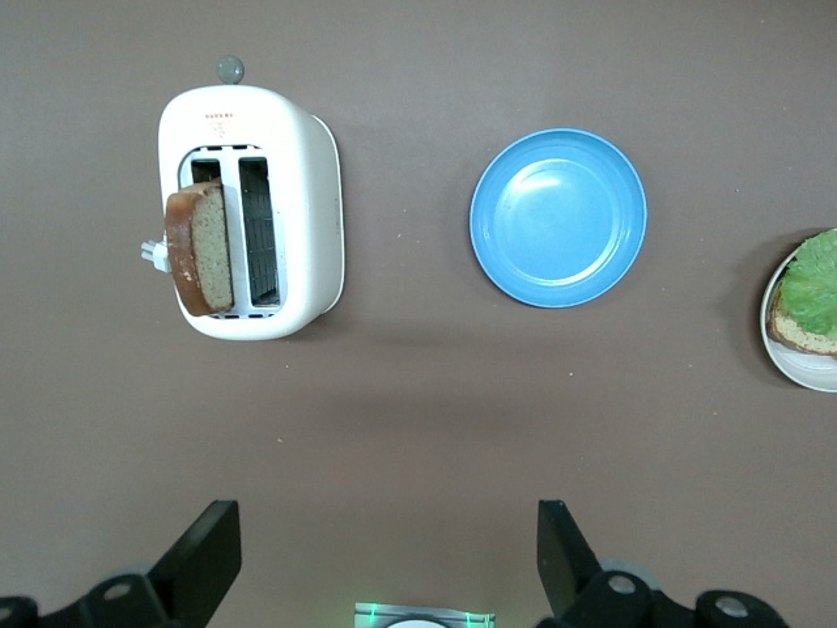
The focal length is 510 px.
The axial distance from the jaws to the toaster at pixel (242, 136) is 0.277 metres.
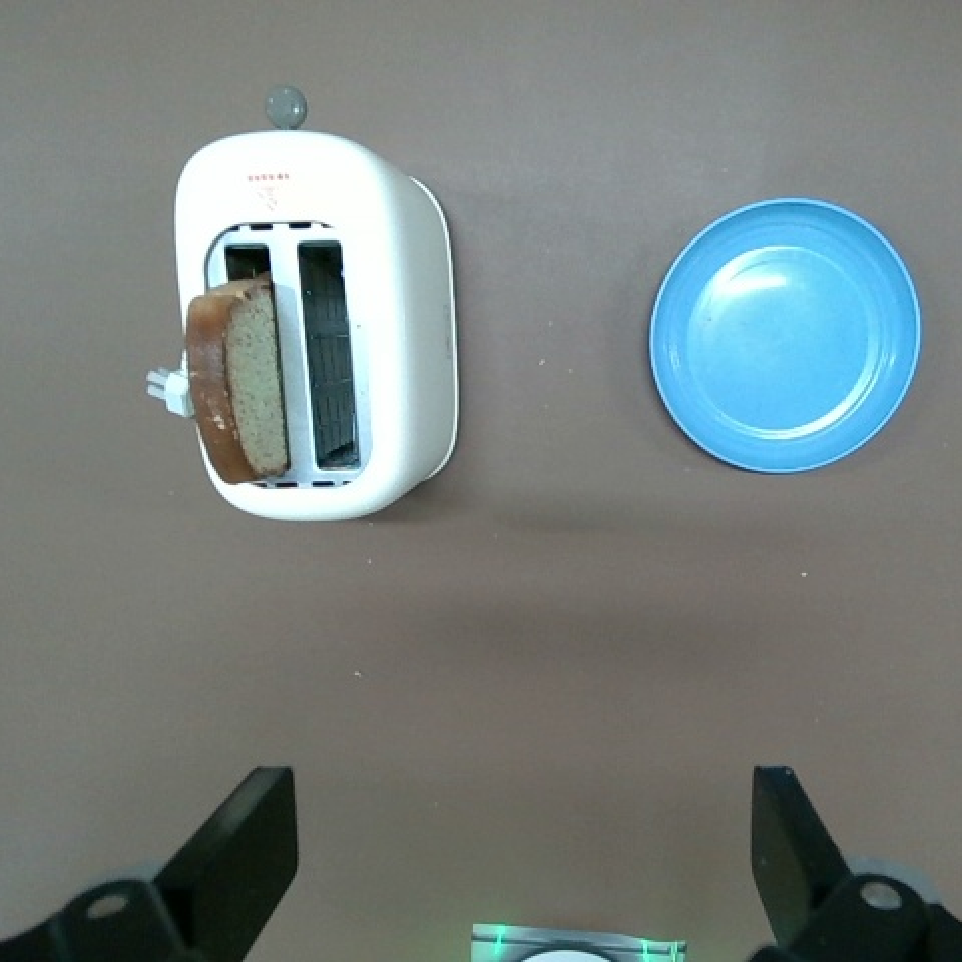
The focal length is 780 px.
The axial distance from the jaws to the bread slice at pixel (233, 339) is 0.233 metres.
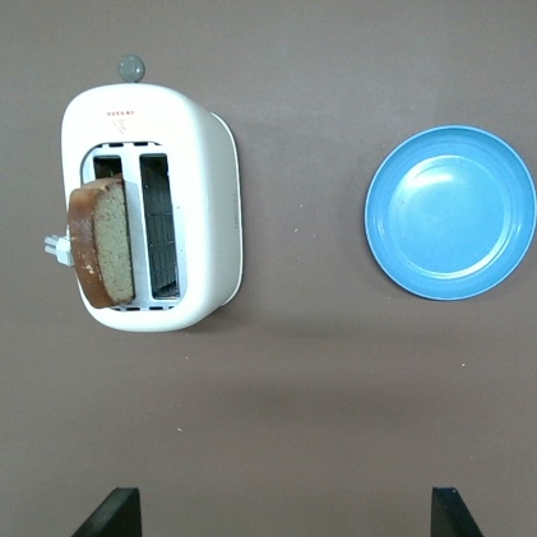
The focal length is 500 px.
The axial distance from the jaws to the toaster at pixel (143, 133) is 0.277 metres.
